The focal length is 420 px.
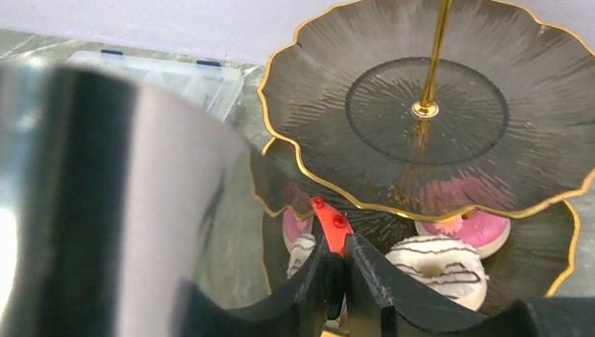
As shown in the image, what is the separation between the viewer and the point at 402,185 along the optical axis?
0.709 ft

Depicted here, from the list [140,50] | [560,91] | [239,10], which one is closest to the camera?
[560,91]

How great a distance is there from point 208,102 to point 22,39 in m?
0.355

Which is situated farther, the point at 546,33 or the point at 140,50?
the point at 140,50

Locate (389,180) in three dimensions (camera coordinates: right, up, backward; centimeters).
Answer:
(4.8, -0.7, -21.9)

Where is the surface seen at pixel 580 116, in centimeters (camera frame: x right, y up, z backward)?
(15.7, 2.9, -23.0)

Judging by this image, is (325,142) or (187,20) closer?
(325,142)

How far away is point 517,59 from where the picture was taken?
27.5 cm

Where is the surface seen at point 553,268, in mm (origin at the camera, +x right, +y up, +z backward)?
(178, -70, -282)

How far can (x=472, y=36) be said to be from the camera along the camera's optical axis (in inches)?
11.64

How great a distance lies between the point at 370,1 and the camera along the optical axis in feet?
1.030

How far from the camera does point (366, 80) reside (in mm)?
290

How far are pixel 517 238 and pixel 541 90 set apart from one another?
0.118 meters

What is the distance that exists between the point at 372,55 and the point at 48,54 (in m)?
0.461

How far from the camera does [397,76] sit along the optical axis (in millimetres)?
291

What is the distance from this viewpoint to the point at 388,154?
0.243 meters

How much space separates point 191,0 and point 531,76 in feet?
1.205

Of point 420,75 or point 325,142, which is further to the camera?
point 420,75

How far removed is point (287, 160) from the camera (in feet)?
1.183

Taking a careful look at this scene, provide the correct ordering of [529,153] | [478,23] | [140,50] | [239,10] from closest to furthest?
[529,153]
[478,23]
[239,10]
[140,50]

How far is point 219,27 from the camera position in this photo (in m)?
0.492

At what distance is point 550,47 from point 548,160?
9.5 centimetres

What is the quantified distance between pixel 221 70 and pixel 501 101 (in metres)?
0.278
